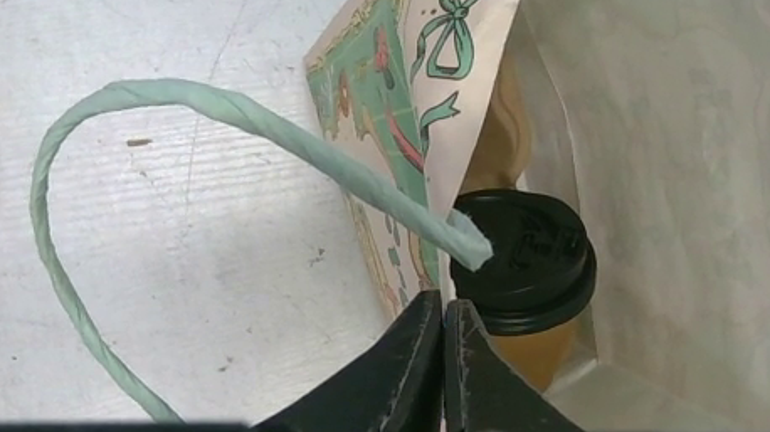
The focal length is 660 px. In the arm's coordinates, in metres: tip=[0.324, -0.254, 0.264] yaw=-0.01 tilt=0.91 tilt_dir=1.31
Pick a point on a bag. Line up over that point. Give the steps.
Bag: at (715, 12)
Going straight down, the gripper lands at: (333, 258)
Offset right in the image ≈ 0.103 m
Offset up in the image ≈ 0.091 m
Image right, in the arm's axes = (cos(yaw), sin(yaw)) = (cos(-0.01), sin(-0.01)) = (1.000, -0.010)
Image up, in the arm's axes = (-sin(yaw), cos(yaw)) = (0.010, 1.000)
Move = offset right × image right + offset up × image up = 0.103 × (1.000, -0.010) + 0.091 × (0.010, 1.000) = (0.104, 0.090) m
New position = tip + move = (0.324, -0.254) + (0.104, 0.090) = (0.428, -0.164) m
Distance to move = √(0.104² + 0.090²) = 0.138 m
Lined up already (within 0.02 m)? 0.138 ≥ 0.02, so no
